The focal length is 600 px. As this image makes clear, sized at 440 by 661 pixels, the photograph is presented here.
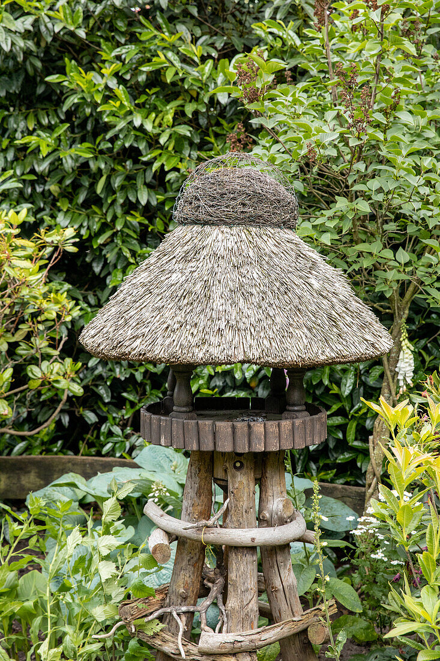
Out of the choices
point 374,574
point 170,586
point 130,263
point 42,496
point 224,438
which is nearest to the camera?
point 224,438

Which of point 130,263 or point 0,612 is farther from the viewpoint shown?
point 130,263

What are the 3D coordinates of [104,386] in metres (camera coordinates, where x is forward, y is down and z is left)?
(4.64, 0.43, 0.89)

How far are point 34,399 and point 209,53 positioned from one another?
9.63 ft

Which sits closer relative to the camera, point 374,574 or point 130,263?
point 374,574

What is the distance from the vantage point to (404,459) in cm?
187

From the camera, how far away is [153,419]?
7.43ft

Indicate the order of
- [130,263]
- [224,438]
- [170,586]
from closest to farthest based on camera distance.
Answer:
[224,438] < [170,586] < [130,263]

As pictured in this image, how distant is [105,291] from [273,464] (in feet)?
8.41

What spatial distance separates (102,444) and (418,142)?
3.23 meters

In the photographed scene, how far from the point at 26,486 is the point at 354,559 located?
273 centimetres

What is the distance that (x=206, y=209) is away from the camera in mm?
2314

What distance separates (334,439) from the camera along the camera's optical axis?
4.03 m

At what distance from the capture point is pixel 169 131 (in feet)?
13.6

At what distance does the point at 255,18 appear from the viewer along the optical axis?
4414 millimetres

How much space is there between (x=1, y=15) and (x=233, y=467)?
335 centimetres

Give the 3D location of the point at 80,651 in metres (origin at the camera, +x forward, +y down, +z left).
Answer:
(2.17, 1.16, 0.50)

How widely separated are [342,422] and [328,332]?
1.96m

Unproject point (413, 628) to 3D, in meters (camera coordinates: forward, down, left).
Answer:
(1.73, 0.86, -0.56)

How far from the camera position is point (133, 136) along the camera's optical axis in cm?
425

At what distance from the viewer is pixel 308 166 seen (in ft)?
12.4

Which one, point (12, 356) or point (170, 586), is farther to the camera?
point (12, 356)

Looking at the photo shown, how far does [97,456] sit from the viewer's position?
4961mm
